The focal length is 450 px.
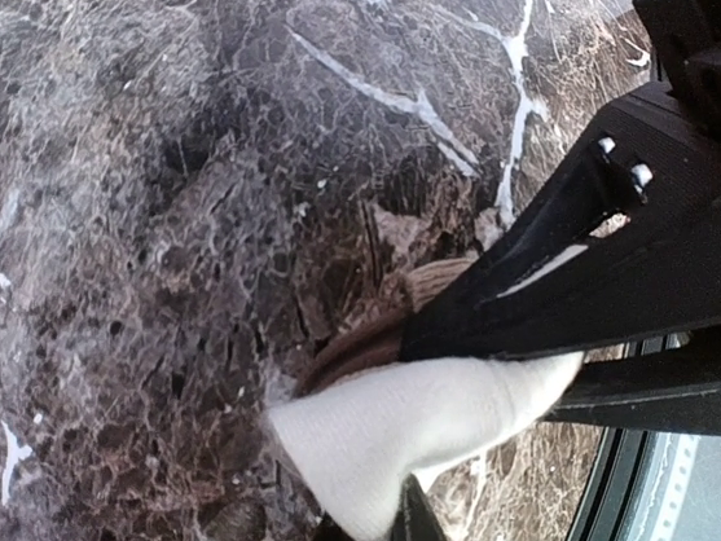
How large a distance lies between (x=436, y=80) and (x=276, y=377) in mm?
102

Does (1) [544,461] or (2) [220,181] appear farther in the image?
(1) [544,461]

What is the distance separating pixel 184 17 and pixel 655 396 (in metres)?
0.134

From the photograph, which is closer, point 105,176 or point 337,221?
point 105,176

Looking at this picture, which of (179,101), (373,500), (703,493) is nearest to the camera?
(373,500)

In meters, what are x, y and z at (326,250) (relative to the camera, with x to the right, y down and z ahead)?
(-0.008, -0.005, 0.107)

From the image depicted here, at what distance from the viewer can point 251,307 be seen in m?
0.096

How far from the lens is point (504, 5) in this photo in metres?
0.162

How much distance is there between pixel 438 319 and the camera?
9.2 cm

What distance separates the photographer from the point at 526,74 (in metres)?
0.160

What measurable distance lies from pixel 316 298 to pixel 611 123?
3.10 inches

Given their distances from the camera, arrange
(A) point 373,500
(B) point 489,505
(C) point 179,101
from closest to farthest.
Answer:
(A) point 373,500 → (C) point 179,101 → (B) point 489,505

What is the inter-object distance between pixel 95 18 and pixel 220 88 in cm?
3.8

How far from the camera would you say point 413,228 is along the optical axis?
0.121m

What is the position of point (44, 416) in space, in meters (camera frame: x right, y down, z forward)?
(-0.064, 0.030, 0.071)

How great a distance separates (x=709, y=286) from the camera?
47 millimetres

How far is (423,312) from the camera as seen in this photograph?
9.7cm

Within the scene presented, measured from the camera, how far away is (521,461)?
0.433 feet

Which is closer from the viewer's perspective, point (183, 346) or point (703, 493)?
point (183, 346)

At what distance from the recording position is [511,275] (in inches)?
3.50

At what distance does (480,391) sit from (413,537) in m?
0.030

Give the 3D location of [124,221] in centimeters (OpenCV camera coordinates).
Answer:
(-5.0, -1.0, 8.4)

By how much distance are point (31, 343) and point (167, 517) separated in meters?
0.046
